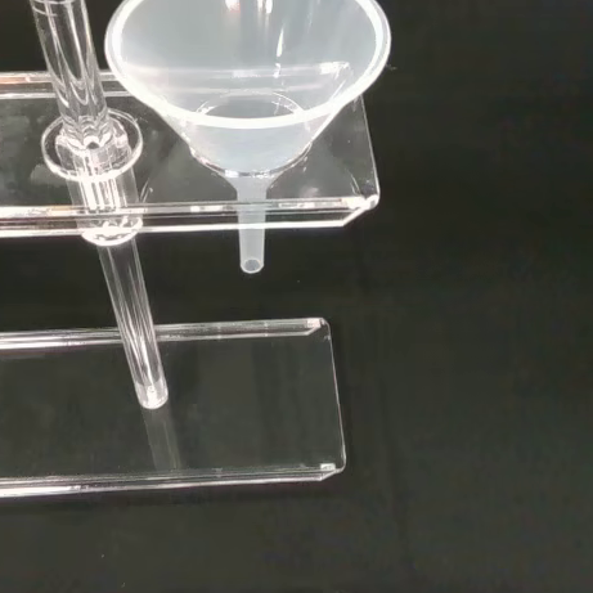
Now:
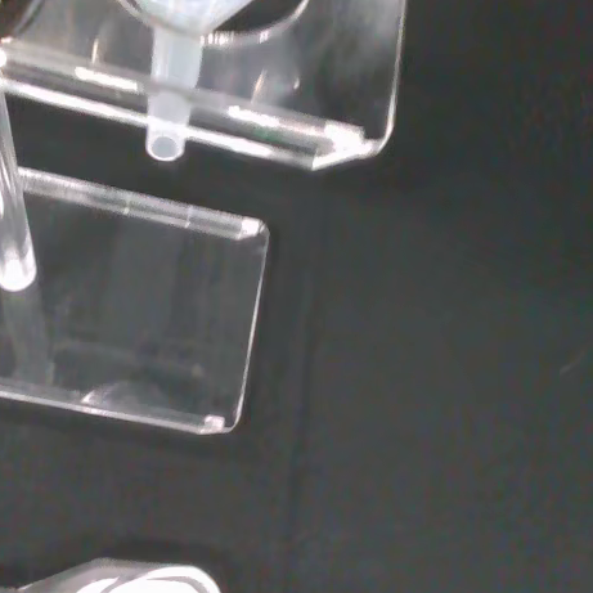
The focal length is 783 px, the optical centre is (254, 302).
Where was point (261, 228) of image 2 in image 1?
[322, 322]
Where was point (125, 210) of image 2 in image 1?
[218, 336]
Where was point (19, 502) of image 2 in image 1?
[194, 560]
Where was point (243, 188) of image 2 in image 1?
[302, 299]
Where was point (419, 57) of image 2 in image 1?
[409, 175]
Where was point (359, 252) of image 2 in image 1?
[404, 322]
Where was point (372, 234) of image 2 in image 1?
[410, 307]
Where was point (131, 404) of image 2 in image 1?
[259, 471]
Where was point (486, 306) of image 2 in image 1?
[518, 337]
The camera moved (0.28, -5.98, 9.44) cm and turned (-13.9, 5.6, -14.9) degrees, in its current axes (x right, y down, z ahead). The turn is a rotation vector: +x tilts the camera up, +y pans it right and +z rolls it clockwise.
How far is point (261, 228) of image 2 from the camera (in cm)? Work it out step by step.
Same point in image 1: (322, 322)
Lens distortion: small
Corrected for the turn = (322, 322) rotated by (13.9, -5.6, 14.9) degrees = (264, 139)
Disparity in y = 139 - 228 = -89 px
Pixels from centre = 139 - 302 = -163 px
Depth = (focal length × move down - pixels from centre × move ahead) / disparity = (783 × (-5.98) - (-163) × 9.44) / (-89) = (-4682.34 - (-1538.72)) / (-89) = -3143.62 / (-89) = 35.3 cm
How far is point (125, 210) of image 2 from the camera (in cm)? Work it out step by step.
Same point in image 1: (218, 336)
Lens distortion: small
Corrected for the turn = (218, 336) rotated by (13.9, -5.6, 14.9) degrees = (157, 124)
Disparity in y = 124 - 210 = -86 px
Pixels from centre = 124 - 302 = -178 px
Depth = (focal length × move down - pixels from centre × move ahead) / disparity = (783 × (-5.98) - (-178) × 9.44) / (-86) = (-4682.34 - (-1680.32)) / (-86) = -3002.02 / (-86) = 34.9 cm
